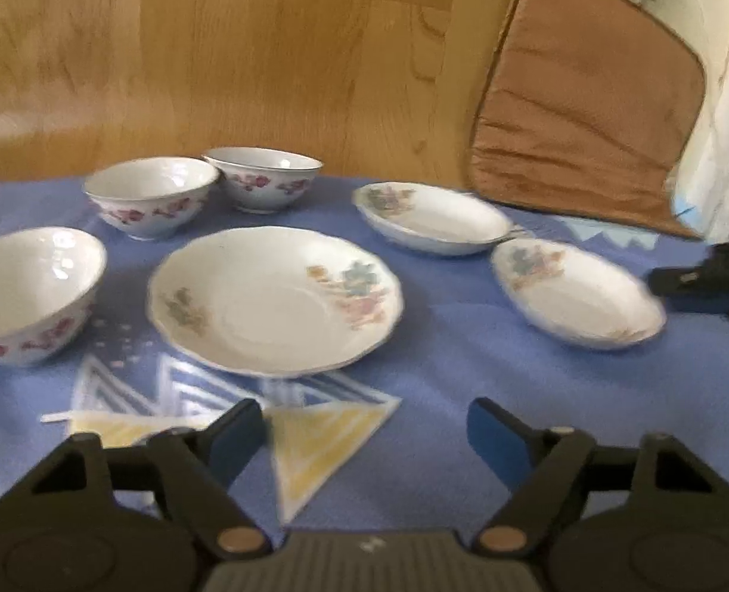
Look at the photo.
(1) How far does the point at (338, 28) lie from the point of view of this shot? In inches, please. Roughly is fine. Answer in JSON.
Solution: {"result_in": 16}
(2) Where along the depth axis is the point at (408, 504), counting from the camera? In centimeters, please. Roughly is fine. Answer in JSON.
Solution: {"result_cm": 14}
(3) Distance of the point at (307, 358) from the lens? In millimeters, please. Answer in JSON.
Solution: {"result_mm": 192}
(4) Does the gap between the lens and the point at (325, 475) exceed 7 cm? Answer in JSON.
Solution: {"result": true}
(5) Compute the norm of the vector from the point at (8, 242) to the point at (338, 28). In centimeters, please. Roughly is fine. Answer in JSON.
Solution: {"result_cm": 37}
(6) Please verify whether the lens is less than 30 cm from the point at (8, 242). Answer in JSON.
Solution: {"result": true}
